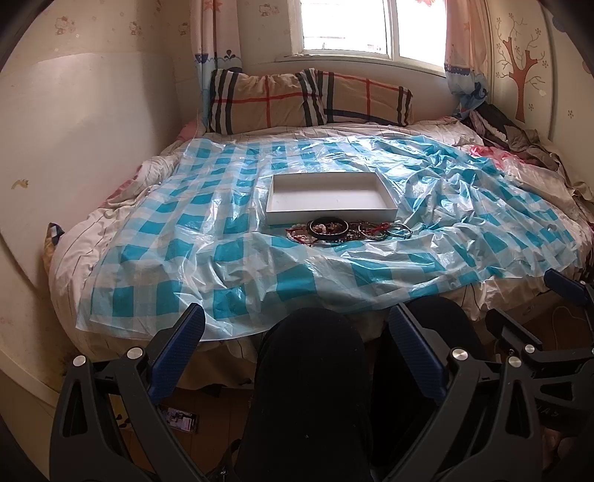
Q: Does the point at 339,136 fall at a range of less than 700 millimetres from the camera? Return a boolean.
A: False
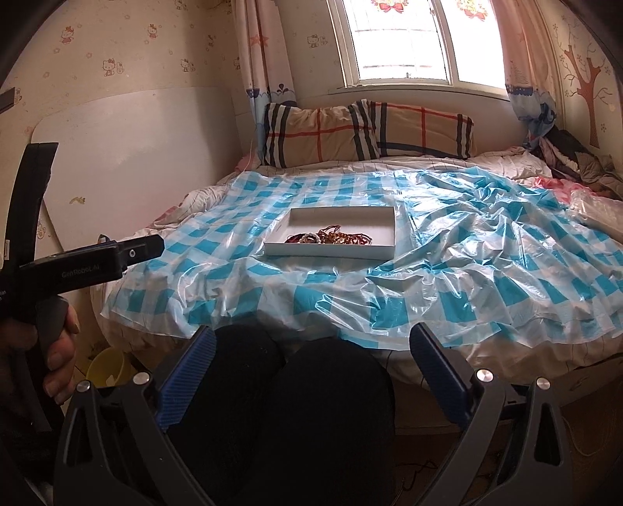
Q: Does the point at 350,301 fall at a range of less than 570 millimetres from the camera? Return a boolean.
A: True
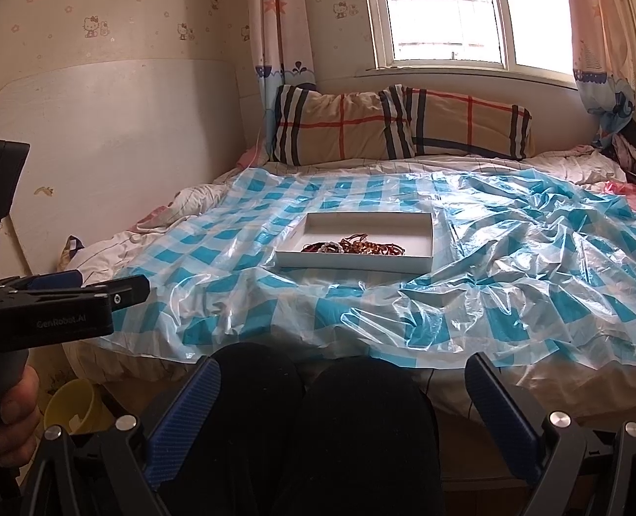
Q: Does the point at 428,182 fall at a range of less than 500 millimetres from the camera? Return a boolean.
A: False
